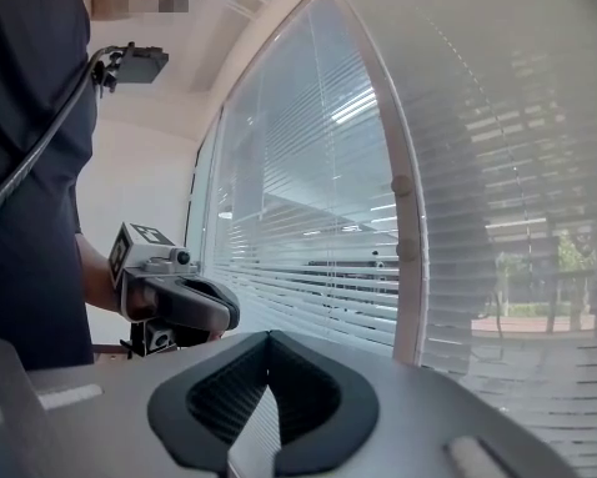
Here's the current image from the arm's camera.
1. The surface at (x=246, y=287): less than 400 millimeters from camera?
No.
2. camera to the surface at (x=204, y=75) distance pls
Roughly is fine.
1782 millimeters.
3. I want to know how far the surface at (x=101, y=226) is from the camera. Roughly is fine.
1285 millimeters.
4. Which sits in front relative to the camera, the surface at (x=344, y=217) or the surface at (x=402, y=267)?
The surface at (x=402, y=267).
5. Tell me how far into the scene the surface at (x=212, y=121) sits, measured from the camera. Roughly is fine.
1470 millimeters.
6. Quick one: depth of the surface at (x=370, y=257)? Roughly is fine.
336 millimeters.
